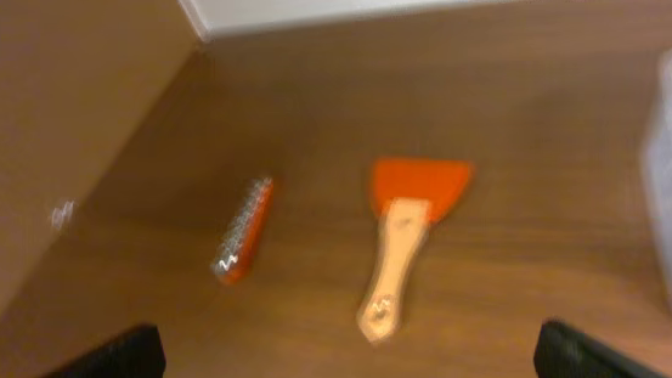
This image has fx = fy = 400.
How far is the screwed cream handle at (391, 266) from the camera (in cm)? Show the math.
Physical size ~ 13.2 cm
Edge pixels: (369, 340), (412, 198)
Size in pixels = sqrt((412 - 369)**2 + (340 - 198)**2) = 148 px
Distance from the camera = focal length * physical size / size in pixels = 400 * 13.2 / 148 = 35.7 cm
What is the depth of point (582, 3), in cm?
50.5
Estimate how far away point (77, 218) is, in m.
0.513
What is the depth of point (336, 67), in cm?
56.1
